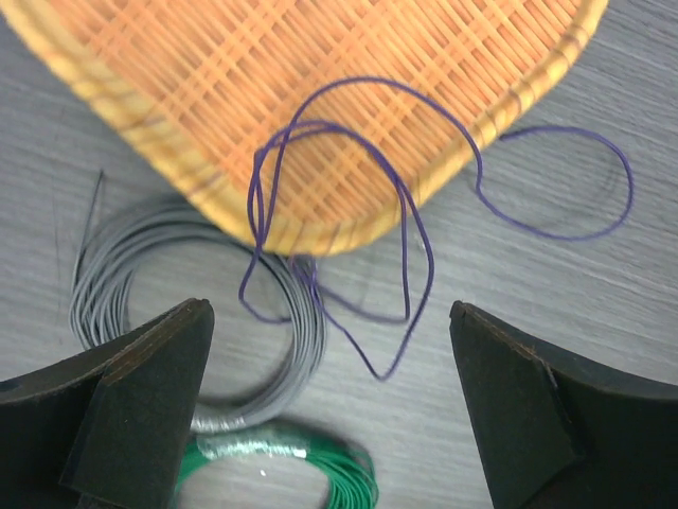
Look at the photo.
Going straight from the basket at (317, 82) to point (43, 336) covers 18.0 cm.
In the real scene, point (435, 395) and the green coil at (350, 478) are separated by 6.7 cm, point to point.
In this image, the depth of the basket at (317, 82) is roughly 17.1 cm.
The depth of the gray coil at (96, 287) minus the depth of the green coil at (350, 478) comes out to -3.8 cm.
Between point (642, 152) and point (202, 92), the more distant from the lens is point (642, 152).
